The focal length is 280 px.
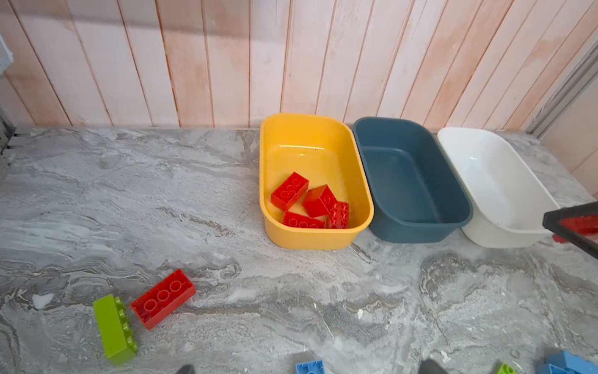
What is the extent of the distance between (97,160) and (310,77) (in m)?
0.397

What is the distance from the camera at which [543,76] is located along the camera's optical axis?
67.1 cm

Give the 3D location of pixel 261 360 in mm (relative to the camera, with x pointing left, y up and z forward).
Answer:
(43, -189, 318)

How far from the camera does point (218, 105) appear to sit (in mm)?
579

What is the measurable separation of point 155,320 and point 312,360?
18.7 cm

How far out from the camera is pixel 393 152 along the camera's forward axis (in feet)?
1.935

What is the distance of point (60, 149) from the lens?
19.11 inches

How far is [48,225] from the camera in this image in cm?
39.6

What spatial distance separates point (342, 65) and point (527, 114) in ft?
1.768

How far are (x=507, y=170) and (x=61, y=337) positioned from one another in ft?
2.420

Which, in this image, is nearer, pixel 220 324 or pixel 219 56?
pixel 220 324

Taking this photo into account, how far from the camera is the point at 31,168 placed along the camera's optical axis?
454 millimetres

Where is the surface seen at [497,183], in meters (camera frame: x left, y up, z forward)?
(-0.402, 0.005, 0.565)

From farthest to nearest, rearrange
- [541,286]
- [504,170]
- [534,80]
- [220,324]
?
[534,80] → [504,170] → [541,286] → [220,324]

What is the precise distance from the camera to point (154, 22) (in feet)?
1.531

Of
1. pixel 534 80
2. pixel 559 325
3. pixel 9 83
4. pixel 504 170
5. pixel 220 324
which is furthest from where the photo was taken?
pixel 534 80

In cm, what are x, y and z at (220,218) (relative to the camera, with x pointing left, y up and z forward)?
(12.0, -4.7, 43.8)

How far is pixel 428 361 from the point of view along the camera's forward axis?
0.085m

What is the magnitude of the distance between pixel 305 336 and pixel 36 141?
52.3cm

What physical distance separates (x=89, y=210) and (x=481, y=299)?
0.587 meters

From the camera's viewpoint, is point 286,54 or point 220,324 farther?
point 286,54

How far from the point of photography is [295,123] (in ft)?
1.740

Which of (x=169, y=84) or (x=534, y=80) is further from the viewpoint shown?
(x=534, y=80)
